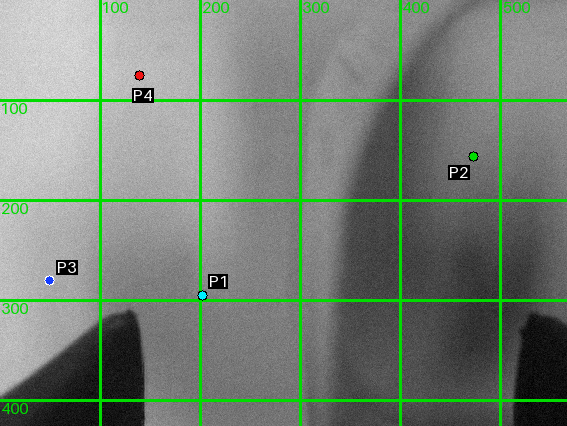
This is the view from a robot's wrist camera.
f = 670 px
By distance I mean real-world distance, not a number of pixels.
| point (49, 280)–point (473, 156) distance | 5 inches |
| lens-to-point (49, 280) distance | 7 inches |
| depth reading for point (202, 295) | 7 inches |
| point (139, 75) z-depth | 7 inches |
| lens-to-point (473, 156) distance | 7 inches |
